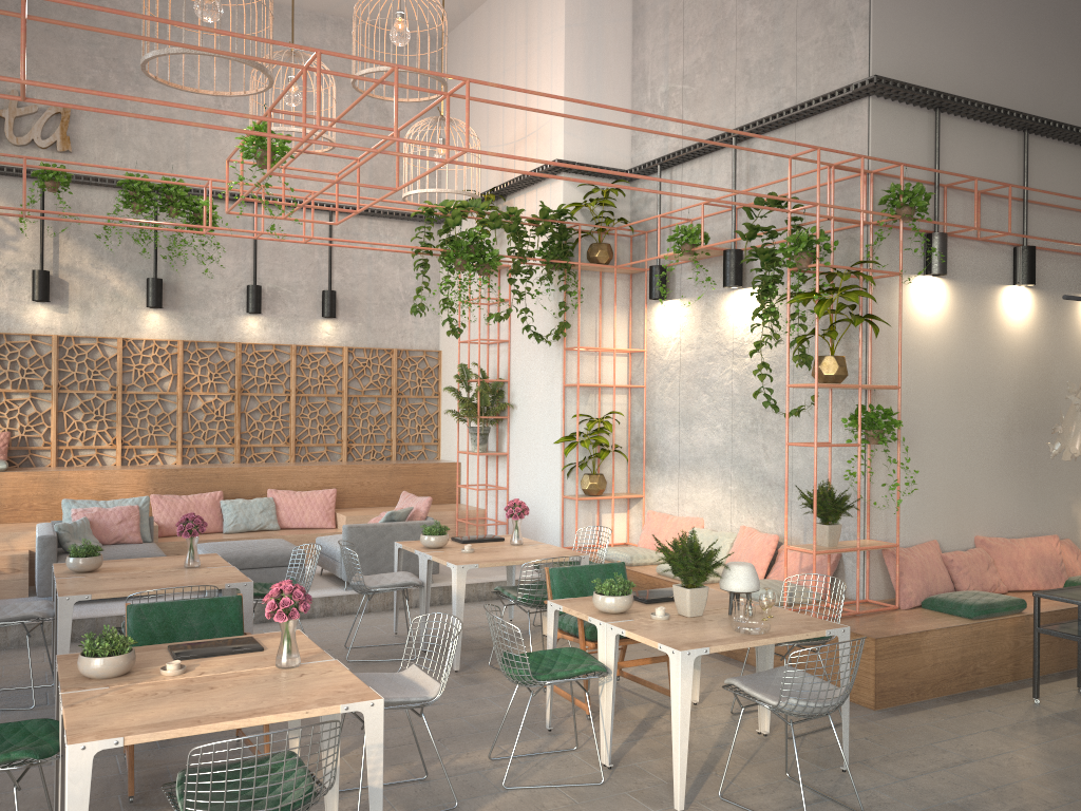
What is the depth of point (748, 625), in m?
5.175
